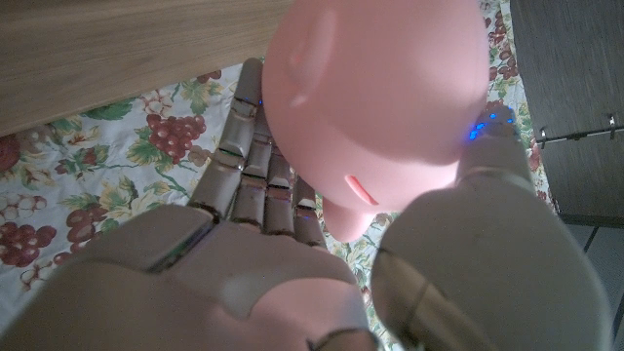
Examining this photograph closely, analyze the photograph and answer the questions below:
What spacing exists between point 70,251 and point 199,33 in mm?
353

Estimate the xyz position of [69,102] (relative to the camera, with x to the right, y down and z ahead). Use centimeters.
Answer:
(-33.4, -10.1, 29.6)

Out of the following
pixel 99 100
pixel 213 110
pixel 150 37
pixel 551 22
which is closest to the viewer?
pixel 150 37

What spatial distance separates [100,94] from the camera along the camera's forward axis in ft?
1.025

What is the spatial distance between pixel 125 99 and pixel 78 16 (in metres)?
0.179

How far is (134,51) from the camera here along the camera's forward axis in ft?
0.888

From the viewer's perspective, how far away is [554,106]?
1.448m

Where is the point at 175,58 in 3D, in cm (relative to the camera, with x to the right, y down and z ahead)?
(-20.7, -17.0, 32.3)

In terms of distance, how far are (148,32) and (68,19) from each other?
67mm

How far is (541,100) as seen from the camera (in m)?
1.474

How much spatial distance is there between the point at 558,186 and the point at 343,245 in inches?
82.27

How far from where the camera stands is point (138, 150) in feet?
1.192

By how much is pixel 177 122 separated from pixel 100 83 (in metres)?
0.106

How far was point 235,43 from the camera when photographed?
0.358m

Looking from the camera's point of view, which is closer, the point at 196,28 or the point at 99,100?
the point at 196,28

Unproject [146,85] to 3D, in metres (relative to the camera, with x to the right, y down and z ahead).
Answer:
(-0.267, -0.143, 0.345)

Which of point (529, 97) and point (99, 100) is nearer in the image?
point (99, 100)

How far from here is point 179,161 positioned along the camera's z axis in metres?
0.385

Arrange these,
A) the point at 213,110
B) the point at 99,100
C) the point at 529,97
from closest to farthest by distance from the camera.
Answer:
the point at 99,100 → the point at 213,110 → the point at 529,97

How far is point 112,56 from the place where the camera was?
0.262 m

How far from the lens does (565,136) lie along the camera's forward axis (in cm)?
147.4

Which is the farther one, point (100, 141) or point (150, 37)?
point (100, 141)

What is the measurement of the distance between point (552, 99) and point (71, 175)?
7.489 ft
